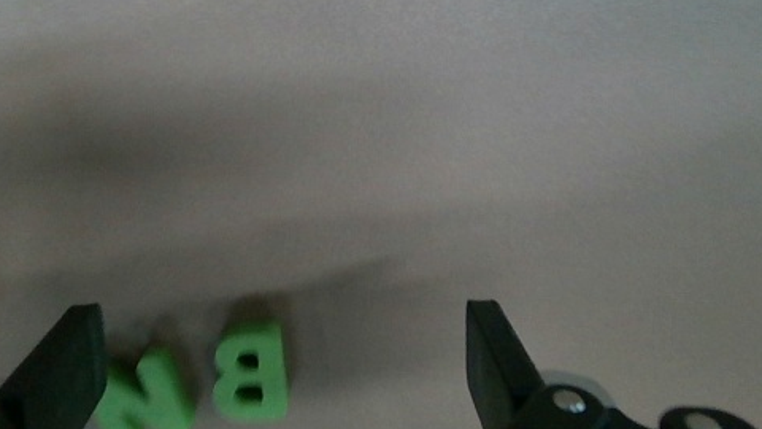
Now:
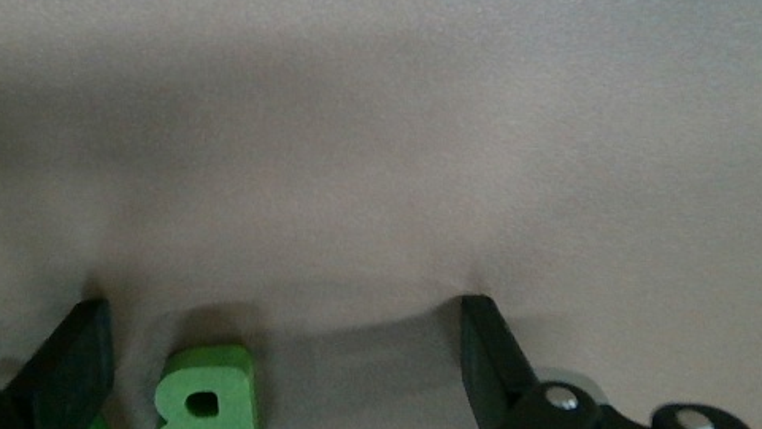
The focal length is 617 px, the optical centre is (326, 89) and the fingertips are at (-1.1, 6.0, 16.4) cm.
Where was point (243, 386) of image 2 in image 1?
[276, 348]
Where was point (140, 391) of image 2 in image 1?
[203, 351]
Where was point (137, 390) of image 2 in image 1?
[201, 350]
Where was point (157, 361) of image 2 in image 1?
[215, 332]
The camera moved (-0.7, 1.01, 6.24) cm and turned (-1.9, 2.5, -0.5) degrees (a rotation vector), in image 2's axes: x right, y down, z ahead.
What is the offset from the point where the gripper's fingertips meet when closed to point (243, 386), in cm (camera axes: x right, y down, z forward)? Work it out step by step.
Same point in image 1: (276, 348)
Lens distortion: small
Corrected for the turn = (276, 348) rotated by (1.9, -2.5, 0.5) degrees = (247, 325)
Shift in y = 325 − 386 = -61 px
Pixels from centre = 325 − 89 = 236 px
Depth = (focal length × move down − pixels from centre × move ahead) / shift = (617 × 1.01 − 236 × 6.24) / (-61) = (623.17 − 1472.64) / (-61) = -849.47 / (-61) = 13.9 cm
Right of the camera = (x − centre x) × depth / focal length = (243 − 326) × 13.9 / 617 = -1.9 cm
Down from the camera = (y − centre y) × depth / focal length = (386 − 89) × 13.9 / 617 = 6.7 cm
Offset = (right, down, depth) − fingertips = (-1.9, 6.7, 13.9) − (-1.1, 6.0, 16.4) = (-0.8, 0.7, -2.5) cm
Between the fingers? maybe
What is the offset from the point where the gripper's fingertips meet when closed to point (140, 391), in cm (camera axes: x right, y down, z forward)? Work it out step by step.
Same point in image 1: (203, 351)
Lens distortion: small
Corrected for the turn = (203, 351) rotated by (1.9, -2.5, 0.5) degrees = (174, 328)
Shift in y = 328 − 391 = -63 px
Pixels from centre = 328 − 89 = 239 px
Depth = (focal length × move down − pixels from centre × move ahead) / shift = (617 × 1.01 − 239 × 6.24) / (-63) = (623.17 − 1491.36) / (-63) = -868.19 / (-63) = 13.8 cm
Right of the camera = (x − centre x) × depth / focal length = (140 − 326) × 13.8 / 617 = -4.2 cm
Down from the camera = (y − centre y) × depth / focal length = (391 − 89) × 13.8 / 617 = 6.8 cm
Offset = (right, down, depth) − fingertips = (-4.2, 6.8, 13.8) − (-1.1, 6.0, 16.4) = (-3.1, 0.8, -2.6) cm
Between the fingers? maybe
